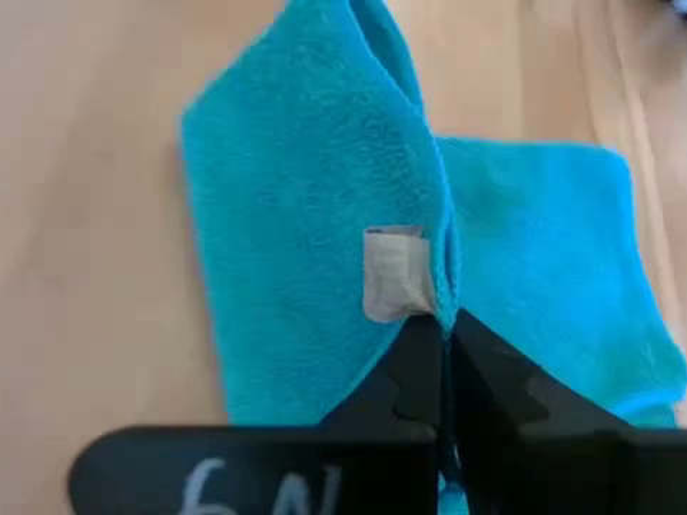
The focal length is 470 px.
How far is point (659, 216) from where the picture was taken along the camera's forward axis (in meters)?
0.26

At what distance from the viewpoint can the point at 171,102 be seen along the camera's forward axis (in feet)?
0.60

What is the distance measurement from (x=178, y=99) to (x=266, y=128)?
0.05 meters

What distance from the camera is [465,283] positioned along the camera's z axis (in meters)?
0.19

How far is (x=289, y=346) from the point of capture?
0.15m

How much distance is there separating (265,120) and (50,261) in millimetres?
80

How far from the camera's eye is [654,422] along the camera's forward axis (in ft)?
0.64

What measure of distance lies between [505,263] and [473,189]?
1.48 inches

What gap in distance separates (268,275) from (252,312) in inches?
0.51

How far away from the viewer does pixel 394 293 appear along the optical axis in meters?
0.10

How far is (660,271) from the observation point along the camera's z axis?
239 millimetres

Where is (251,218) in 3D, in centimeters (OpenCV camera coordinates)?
(-3.1, -1.3, 16.0)

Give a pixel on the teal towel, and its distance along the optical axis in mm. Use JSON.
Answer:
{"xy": [317, 245], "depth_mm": 145}

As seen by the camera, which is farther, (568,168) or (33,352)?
(568,168)

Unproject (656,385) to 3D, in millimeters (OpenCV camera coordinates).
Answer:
(144, 59, 201)

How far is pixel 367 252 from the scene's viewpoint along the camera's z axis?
0.360 ft

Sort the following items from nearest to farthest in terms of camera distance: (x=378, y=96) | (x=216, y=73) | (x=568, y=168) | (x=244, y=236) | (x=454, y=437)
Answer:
(x=454, y=437) < (x=378, y=96) < (x=244, y=236) < (x=216, y=73) < (x=568, y=168)

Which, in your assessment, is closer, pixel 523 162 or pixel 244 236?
pixel 244 236
